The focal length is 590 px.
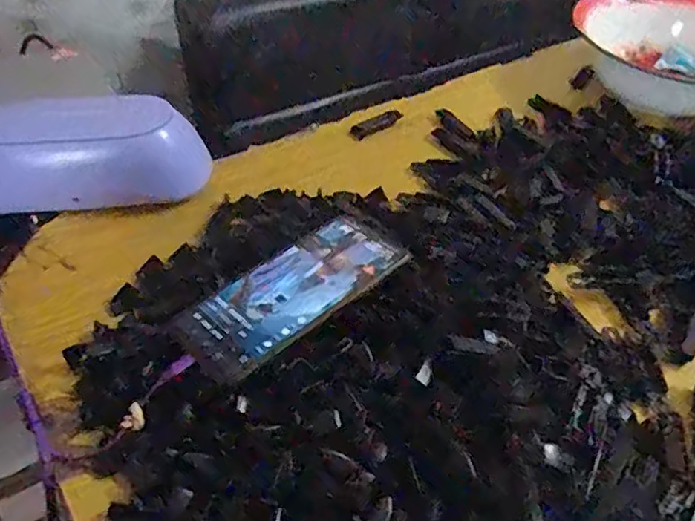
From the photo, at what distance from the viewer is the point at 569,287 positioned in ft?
1.51

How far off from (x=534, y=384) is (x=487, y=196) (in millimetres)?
219

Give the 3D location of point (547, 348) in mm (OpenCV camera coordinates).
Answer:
(137, 60, 396)

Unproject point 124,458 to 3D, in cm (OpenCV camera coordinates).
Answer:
(-13.3, 11.8, 35.5)

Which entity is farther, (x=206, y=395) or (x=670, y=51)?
(x=670, y=51)

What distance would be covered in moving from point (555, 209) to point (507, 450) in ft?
0.88

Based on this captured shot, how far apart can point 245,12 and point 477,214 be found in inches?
26.01

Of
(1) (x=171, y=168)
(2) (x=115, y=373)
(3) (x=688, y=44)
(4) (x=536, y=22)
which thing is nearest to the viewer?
(2) (x=115, y=373)

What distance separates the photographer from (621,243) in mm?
493

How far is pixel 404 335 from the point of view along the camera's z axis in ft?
1.26

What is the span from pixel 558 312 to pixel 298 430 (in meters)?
0.21

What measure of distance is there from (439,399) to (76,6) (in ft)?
2.65

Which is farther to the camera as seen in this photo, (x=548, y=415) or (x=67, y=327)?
(x=67, y=327)

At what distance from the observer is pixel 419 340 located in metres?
0.38

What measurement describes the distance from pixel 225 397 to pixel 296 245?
5.28 inches

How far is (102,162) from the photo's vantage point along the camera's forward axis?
512 mm

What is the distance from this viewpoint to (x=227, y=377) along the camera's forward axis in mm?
369

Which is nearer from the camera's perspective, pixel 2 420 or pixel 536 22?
pixel 2 420

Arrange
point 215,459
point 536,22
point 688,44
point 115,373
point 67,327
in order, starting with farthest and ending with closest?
point 536,22 → point 688,44 → point 67,327 → point 115,373 → point 215,459

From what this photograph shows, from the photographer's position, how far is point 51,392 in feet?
1.29

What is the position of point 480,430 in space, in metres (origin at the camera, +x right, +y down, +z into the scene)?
(0.078, 0.100, 0.341)

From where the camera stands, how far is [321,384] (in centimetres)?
36.0

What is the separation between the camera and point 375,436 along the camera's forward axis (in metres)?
0.34
